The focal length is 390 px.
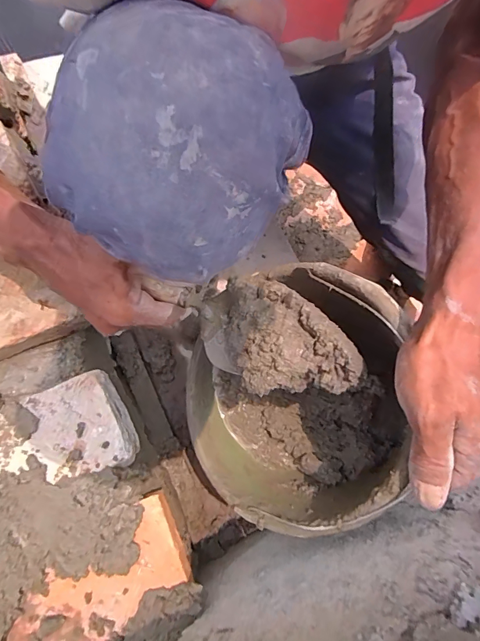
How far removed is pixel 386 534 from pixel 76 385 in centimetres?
30.5

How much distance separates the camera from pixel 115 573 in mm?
344

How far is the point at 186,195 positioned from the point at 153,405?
1.304 feet

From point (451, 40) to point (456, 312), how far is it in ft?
0.759

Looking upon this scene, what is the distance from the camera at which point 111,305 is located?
0.298 m

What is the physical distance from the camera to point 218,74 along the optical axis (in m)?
0.153

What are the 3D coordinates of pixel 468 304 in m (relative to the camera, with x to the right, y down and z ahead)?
(0.159, -0.011, 0.273)

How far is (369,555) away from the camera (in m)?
0.306

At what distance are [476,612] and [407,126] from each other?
0.476 meters

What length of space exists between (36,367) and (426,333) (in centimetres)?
37.6

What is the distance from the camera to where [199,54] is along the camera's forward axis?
153 millimetres

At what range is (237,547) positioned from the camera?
46.6 centimetres

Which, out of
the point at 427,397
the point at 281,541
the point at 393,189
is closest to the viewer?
the point at 427,397

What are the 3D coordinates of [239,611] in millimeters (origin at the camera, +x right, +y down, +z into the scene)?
(0, 236, 318)

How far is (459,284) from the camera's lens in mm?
277

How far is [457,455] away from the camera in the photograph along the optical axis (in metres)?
0.271

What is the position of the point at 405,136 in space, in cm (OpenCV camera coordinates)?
(19.8, -22.0, 46.7)

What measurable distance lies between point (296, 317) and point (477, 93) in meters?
0.220

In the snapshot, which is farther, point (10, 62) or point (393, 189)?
point (10, 62)

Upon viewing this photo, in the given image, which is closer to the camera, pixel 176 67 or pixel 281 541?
pixel 176 67

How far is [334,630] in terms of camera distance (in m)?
0.237

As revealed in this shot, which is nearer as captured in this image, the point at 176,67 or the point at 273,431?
the point at 176,67

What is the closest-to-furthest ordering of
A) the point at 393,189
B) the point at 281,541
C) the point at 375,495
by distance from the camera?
the point at 375,495
the point at 281,541
the point at 393,189
